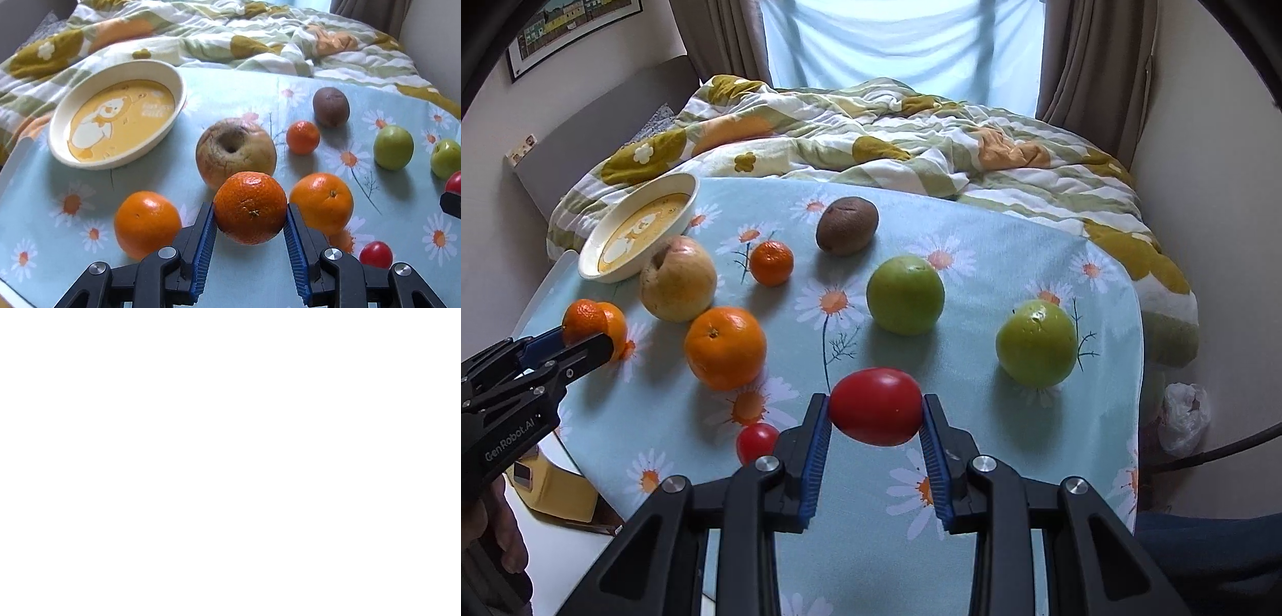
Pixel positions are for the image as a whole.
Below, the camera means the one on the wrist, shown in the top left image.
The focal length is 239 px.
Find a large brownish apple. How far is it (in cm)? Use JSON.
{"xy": [236, 151], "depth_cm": 20.1}
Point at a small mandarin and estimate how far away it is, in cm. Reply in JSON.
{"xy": [249, 207], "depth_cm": 9.9}
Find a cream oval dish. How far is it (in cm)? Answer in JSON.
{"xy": [60, 139], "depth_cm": 23.7}
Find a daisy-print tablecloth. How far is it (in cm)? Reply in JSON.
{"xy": [252, 306], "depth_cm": 16.5}
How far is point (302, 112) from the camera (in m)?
0.32
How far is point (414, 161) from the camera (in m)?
0.27
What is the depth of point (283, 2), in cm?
132.5
